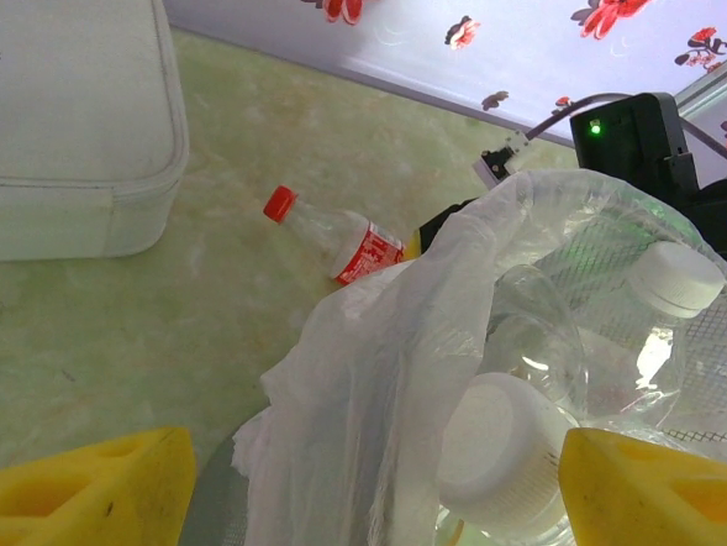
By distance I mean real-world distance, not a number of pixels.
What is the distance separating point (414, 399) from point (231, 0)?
52.2 cm

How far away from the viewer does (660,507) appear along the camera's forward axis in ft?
0.203

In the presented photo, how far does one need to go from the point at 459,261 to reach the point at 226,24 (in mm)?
504

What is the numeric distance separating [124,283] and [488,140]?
527 millimetres

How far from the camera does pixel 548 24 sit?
0.594 m

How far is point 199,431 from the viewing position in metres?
0.346

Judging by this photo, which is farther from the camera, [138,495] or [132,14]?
[132,14]

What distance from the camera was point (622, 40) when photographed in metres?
0.640

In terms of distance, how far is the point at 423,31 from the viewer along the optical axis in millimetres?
572

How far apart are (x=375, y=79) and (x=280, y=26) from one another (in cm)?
13.8

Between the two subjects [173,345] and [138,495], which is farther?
[173,345]

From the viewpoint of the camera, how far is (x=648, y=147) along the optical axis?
33.4 centimetres

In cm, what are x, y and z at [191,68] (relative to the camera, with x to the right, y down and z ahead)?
(-16.9, -20.1, 47.5)

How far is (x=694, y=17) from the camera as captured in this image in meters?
0.625

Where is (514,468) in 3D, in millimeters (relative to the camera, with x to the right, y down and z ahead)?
(32, 42, 103)

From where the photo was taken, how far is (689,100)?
2.507 feet

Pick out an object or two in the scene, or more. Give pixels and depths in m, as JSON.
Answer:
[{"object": "white lidded box", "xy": [62, 96], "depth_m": 0.298}]

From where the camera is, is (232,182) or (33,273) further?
(232,182)
